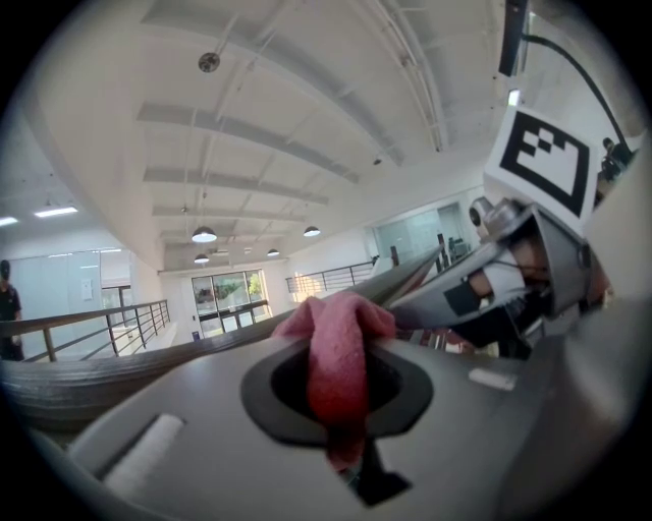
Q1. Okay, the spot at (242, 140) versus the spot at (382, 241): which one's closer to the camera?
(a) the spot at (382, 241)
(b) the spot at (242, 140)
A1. b

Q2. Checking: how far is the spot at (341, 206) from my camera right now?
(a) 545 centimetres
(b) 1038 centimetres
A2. a

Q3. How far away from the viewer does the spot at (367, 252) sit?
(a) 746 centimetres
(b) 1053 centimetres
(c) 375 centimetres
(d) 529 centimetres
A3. d

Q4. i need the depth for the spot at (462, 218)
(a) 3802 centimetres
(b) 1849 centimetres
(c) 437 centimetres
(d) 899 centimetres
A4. c

